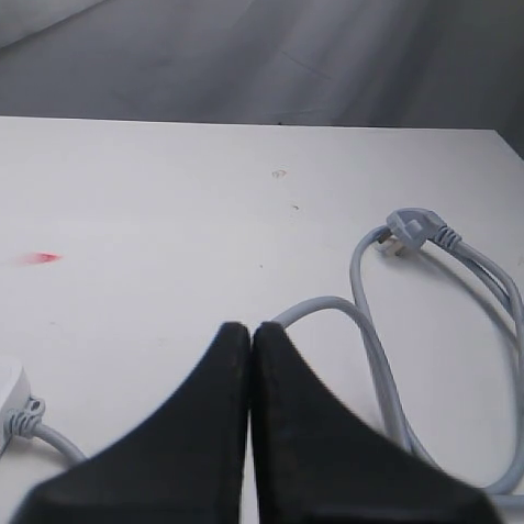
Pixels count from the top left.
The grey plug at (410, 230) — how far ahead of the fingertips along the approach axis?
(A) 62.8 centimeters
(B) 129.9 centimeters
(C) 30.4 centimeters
(C)
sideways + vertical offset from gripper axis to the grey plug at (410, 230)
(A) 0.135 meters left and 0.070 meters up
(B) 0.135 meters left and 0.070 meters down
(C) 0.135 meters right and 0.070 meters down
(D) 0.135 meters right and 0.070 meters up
(C)
